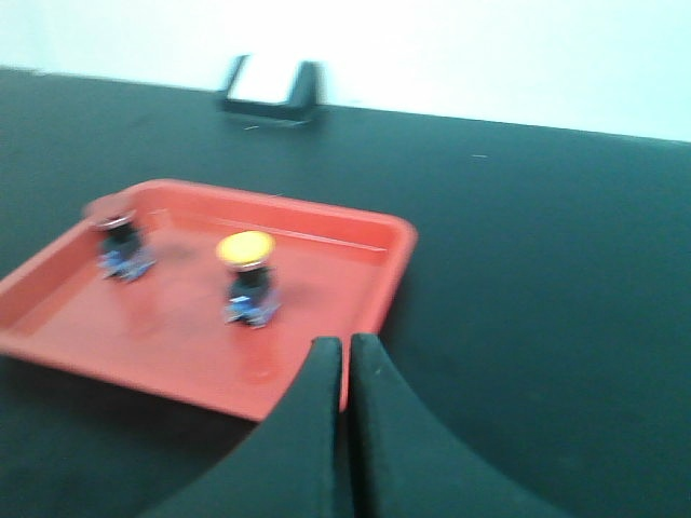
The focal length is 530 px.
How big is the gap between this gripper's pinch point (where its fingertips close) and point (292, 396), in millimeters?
33

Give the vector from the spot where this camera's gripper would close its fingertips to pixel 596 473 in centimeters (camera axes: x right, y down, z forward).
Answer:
(16.2, 11.9, 23.0)

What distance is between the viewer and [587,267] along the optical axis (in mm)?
528

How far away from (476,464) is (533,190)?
2.050 ft

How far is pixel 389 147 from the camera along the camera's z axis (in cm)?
75.9

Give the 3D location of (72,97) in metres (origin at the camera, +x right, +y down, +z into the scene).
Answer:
(-0.475, -0.256, 0.934)

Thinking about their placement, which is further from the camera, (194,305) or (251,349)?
(194,305)

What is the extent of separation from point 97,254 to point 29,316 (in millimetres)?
94

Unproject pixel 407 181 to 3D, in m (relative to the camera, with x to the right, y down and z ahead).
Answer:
(0.077, -0.079, 0.677)

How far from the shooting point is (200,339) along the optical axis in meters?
0.448

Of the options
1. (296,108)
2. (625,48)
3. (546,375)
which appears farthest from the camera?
(296,108)

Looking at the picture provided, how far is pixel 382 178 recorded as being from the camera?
683mm

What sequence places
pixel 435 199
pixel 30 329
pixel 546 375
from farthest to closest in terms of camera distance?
pixel 435 199, pixel 30 329, pixel 546 375

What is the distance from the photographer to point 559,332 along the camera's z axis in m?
0.455

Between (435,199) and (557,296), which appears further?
(435,199)

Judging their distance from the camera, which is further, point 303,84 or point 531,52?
point 303,84

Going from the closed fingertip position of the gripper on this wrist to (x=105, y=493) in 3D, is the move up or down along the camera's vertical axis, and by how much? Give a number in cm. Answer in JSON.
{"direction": "down", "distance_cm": 12.9}

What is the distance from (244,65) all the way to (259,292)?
1.829 ft

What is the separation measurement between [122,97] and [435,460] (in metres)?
0.991

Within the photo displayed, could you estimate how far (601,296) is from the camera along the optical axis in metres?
0.492

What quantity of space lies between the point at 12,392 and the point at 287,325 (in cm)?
21.4

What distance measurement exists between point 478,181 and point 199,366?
1.366ft

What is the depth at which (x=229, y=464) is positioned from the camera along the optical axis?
2.75 inches

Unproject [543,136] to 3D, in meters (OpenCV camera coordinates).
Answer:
(0.285, -0.156, 0.777)

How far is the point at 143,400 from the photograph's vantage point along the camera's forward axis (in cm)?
40.0

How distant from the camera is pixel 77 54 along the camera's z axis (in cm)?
101.9

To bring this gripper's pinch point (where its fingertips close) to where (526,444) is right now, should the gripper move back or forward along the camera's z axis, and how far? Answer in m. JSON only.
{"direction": "forward", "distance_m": 0.249}
